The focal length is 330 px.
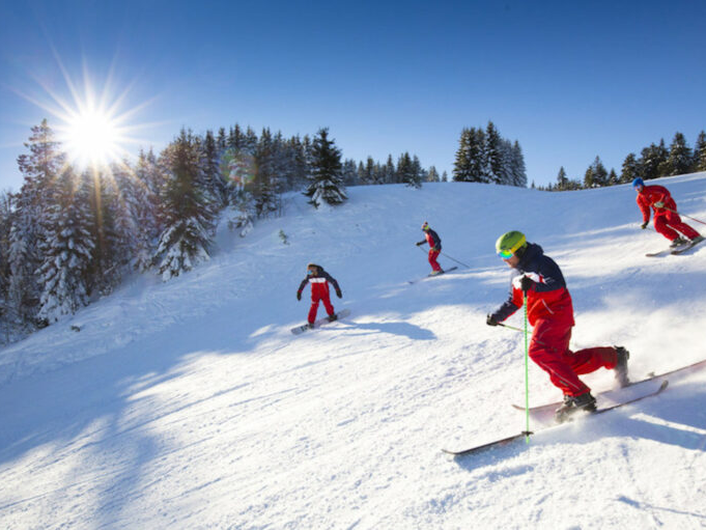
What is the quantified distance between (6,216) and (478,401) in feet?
163

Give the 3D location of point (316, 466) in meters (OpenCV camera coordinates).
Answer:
(-0.35, 2.02, 3.29)

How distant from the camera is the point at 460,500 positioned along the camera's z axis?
250cm

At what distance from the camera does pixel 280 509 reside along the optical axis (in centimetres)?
287

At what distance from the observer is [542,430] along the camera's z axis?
2.96 meters

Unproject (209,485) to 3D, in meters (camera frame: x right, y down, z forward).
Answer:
(-1.47, 2.28, 3.42)

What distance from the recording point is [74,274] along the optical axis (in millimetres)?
22734

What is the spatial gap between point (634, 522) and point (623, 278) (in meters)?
5.66

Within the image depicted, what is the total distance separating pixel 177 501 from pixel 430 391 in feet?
9.69

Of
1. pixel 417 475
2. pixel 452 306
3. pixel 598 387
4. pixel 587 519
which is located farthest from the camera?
pixel 452 306

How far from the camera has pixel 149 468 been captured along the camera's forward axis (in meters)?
4.09

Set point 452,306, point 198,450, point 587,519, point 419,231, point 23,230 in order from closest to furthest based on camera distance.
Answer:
point 587,519, point 198,450, point 452,306, point 419,231, point 23,230

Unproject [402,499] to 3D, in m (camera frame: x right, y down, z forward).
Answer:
(0.41, 1.90, 2.64)

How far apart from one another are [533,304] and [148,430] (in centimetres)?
582

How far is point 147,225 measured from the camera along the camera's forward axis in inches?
1229

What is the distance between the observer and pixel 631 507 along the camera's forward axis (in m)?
2.12

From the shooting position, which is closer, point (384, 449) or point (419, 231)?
point (384, 449)

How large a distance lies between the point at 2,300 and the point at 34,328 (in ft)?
35.4

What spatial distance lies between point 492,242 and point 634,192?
787 centimetres

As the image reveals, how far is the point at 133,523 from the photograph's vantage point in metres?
3.22

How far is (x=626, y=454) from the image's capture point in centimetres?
252

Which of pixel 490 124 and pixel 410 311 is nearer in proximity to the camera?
pixel 410 311

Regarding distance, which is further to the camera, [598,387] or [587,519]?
[598,387]
